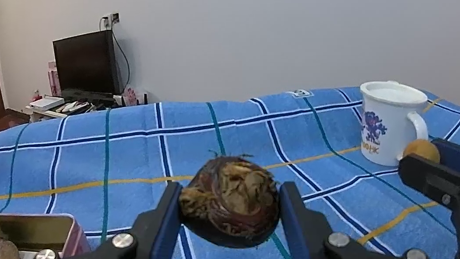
Input: 6 cm of clearance, enough for the dark round fruit located at [230, 204]? Return a boolean.
Output: true
Input: the dark round fruit located at [230, 204] vs the mug located at [393, 122], which is further away
Output: the mug
Input: how far is the dark round fruit located at [230, 204] from the mug located at [393, 122] in real life
I need it in centimetres.
Output: 28.1 cm
